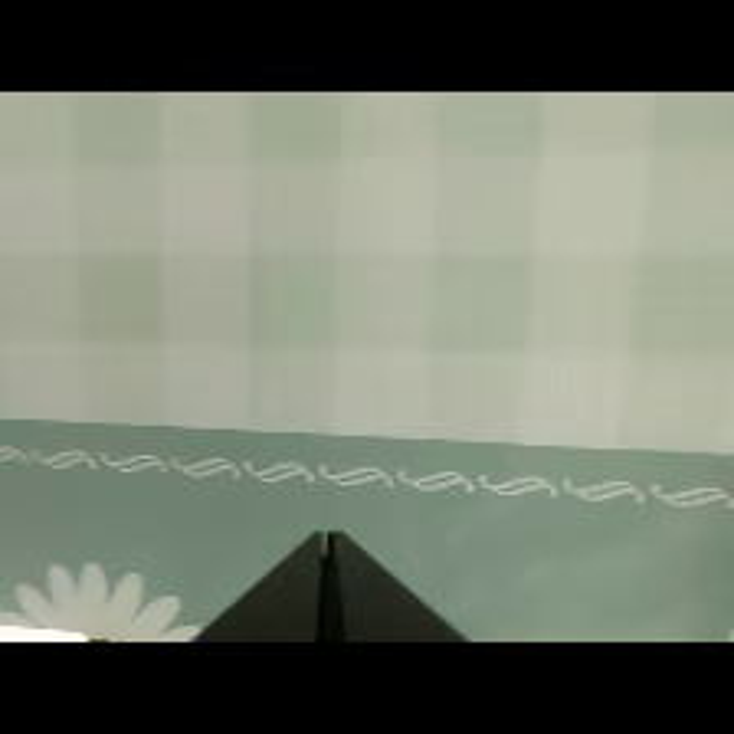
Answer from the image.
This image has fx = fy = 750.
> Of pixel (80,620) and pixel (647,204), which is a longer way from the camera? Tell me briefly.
Pixel (80,620) is deeper.
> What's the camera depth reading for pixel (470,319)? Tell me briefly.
Depth: 32.9 centimeters.
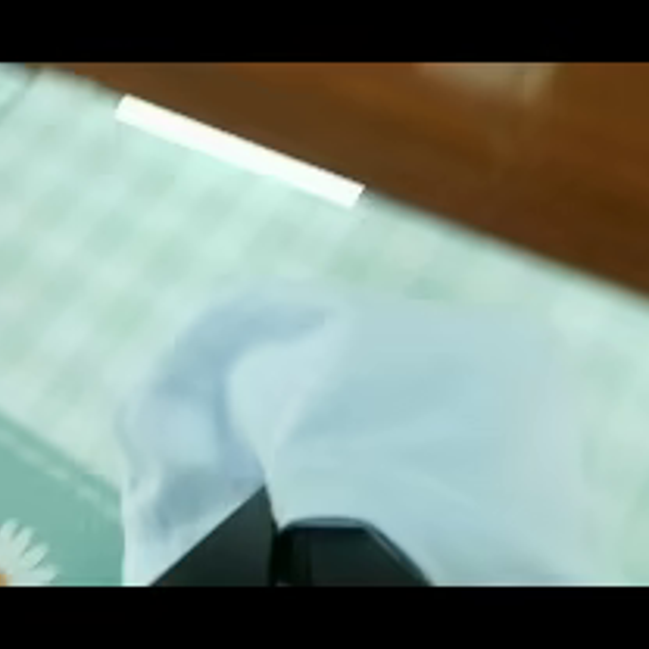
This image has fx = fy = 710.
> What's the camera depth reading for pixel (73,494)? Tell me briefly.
Depth: 59.4 centimeters.
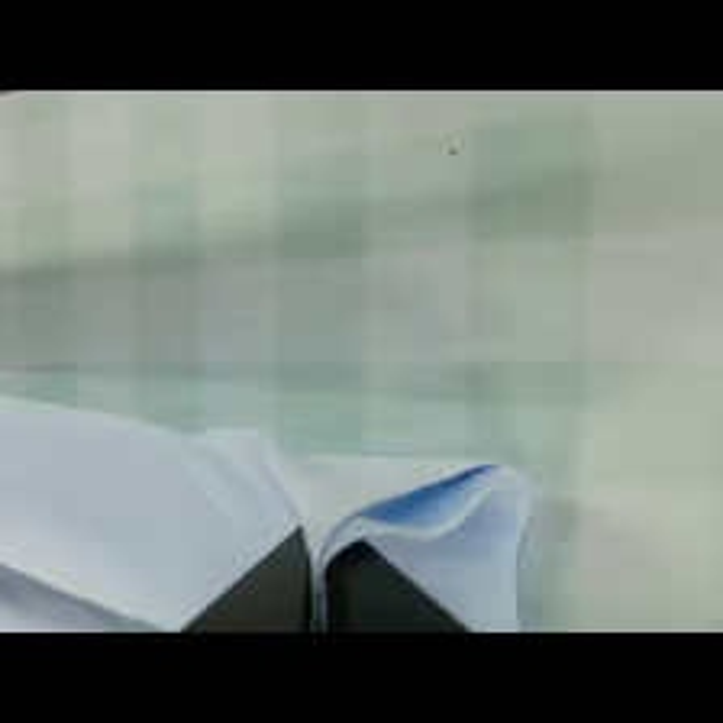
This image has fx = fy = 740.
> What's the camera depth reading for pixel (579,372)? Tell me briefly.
Depth: 23.4 centimeters.
